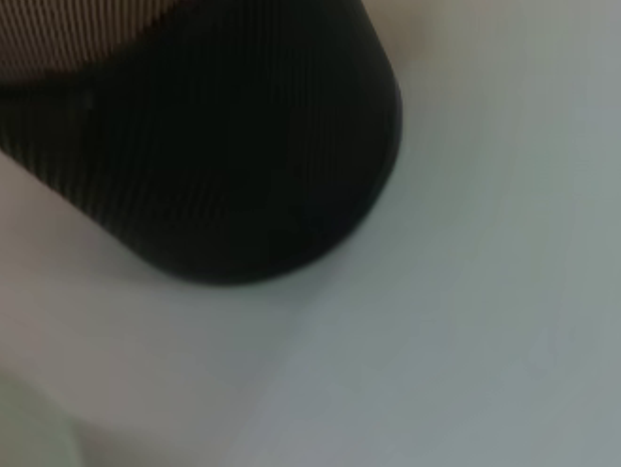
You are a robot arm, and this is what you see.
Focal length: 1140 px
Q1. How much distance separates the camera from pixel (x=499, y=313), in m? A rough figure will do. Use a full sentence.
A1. The camera is separated from pixel (x=499, y=313) by 0.25 m.

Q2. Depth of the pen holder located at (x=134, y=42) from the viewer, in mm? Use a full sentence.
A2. Seen from the camera, the pen holder located at (x=134, y=42) lies at a depth of 179 mm.

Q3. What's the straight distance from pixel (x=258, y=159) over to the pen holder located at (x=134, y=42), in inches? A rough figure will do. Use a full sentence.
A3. Taking depth into account, pixel (x=258, y=159) and the pen holder located at (x=134, y=42) are 2 in apart.

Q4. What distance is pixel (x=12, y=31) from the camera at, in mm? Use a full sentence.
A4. The camera sees pixel (x=12, y=31) at a depth of 243 mm.

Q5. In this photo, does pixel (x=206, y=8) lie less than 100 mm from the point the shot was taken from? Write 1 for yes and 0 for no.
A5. 0

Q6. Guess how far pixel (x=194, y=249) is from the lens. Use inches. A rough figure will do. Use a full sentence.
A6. Seen from the camera, pixel (x=194, y=249) lies at a depth of 10 in.

